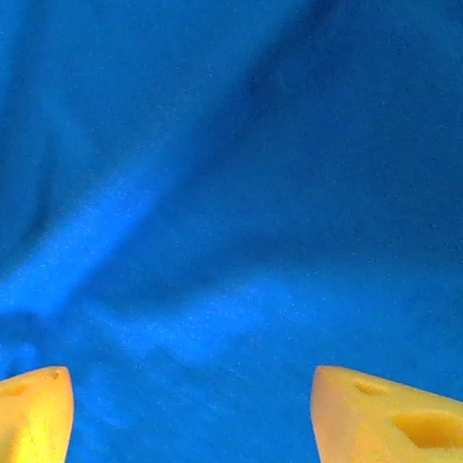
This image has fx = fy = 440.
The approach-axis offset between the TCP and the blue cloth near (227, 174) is 9 cm.
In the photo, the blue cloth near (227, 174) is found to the right of the gripper.
